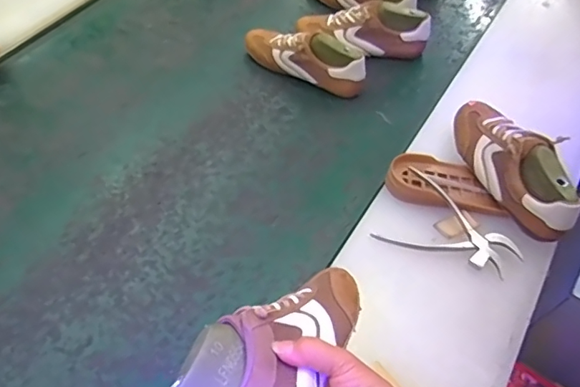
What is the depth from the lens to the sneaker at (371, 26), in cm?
103.9
